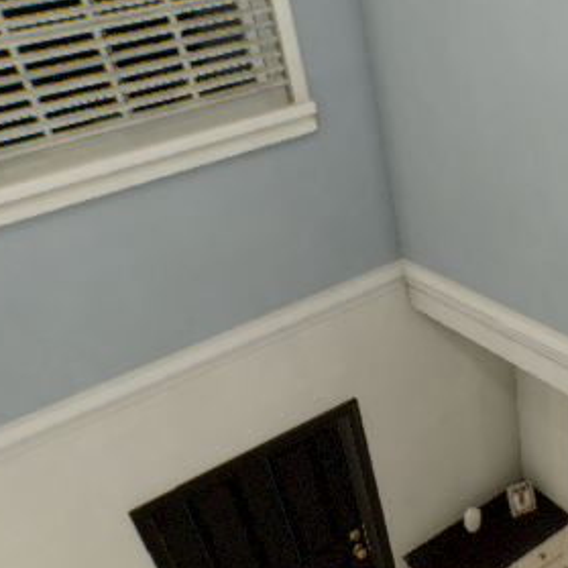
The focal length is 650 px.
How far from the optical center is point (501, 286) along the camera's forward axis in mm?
2360

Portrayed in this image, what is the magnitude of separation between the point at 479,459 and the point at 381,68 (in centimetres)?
228

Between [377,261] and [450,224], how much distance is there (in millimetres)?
494

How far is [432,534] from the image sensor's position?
3678mm

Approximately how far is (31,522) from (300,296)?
4.50 feet

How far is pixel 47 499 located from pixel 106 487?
0.70 feet

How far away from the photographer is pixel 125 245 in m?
2.49

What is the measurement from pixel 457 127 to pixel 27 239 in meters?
1.50

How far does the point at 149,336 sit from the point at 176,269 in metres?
0.28

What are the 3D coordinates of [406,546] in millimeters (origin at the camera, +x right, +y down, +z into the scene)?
(718, 1540, 3612)

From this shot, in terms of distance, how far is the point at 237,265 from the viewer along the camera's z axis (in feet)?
8.81

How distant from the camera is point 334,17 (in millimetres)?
2556

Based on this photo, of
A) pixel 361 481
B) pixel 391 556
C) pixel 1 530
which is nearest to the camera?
pixel 1 530

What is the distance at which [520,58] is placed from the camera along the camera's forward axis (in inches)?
74.7

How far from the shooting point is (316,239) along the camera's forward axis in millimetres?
2794

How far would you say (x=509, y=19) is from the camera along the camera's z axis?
1.89m

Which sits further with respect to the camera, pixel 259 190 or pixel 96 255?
pixel 259 190

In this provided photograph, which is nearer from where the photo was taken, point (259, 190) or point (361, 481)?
point (259, 190)

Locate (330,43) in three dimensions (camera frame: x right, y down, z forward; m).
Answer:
(0.20, -0.90, 2.58)

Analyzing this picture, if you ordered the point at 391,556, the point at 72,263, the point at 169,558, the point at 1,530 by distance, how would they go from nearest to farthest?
the point at 72,263
the point at 1,530
the point at 169,558
the point at 391,556

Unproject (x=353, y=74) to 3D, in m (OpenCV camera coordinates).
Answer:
(0.29, -0.81, 2.65)

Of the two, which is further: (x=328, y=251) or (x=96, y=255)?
(x=328, y=251)

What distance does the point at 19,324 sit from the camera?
7.96 feet
